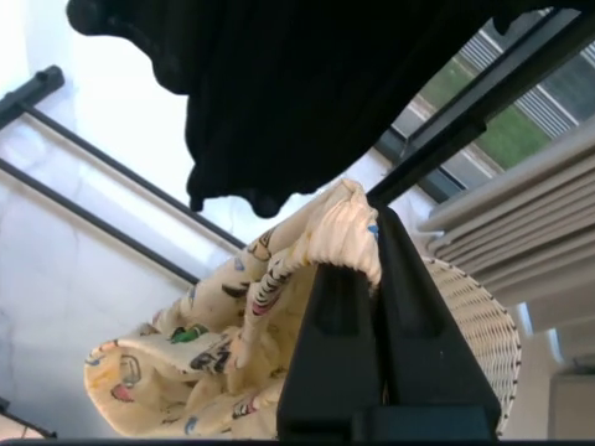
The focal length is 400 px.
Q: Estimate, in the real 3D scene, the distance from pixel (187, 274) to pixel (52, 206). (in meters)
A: Roughly 0.337 m
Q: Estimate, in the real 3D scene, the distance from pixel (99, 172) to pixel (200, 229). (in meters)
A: Roughly 0.276 m
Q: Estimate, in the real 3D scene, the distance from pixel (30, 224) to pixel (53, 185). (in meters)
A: Roughly 0.107 m
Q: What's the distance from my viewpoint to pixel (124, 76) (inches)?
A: Roughly 44.6 in
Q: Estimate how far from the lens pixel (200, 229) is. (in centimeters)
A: Roughly 106.2 cm
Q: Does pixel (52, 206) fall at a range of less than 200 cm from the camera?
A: Yep
